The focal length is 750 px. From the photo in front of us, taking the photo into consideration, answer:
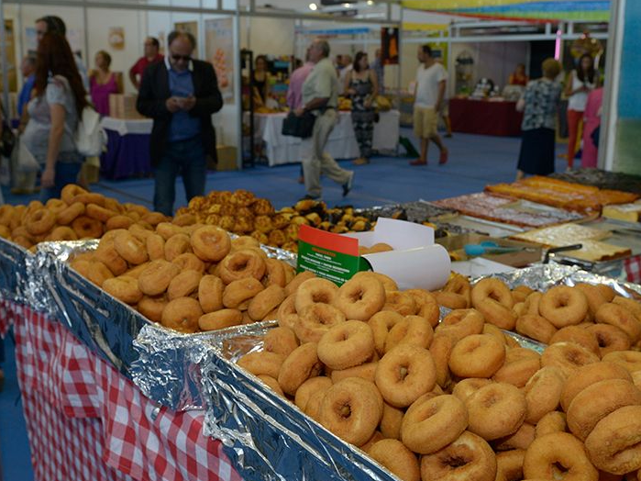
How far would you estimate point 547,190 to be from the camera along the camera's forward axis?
14.0 feet

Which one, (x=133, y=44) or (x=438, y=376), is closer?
(x=438, y=376)

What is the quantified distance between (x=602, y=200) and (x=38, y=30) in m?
5.11

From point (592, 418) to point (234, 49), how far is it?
35.2ft

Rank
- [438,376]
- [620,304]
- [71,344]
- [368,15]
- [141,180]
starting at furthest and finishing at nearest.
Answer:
1. [368,15]
2. [141,180]
3. [71,344]
4. [620,304]
5. [438,376]

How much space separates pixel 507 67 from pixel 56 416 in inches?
871

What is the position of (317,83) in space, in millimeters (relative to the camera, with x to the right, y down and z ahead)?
(-29, -1950, 9491)

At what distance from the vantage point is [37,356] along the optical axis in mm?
2514

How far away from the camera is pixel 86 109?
205 inches

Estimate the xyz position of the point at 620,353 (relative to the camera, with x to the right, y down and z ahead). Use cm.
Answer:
(61, 23, 151)

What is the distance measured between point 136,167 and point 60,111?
19.6ft

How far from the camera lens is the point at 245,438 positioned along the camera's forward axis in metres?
1.41

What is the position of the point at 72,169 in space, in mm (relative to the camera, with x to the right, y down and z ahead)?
(-1673, -479, 5209)

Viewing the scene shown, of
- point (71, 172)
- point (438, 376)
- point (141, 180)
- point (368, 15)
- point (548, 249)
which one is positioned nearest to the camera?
point (438, 376)

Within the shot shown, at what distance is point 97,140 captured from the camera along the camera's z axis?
16.9 ft

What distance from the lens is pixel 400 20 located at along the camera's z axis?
509 inches

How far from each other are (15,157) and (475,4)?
736 cm

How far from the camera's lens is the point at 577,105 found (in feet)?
34.8

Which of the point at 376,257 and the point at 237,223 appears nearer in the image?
the point at 376,257

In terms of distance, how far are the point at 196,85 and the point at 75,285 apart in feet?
13.6

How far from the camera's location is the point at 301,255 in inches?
80.1

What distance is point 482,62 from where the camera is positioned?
22.1m

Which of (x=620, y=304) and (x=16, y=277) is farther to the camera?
(x=16, y=277)
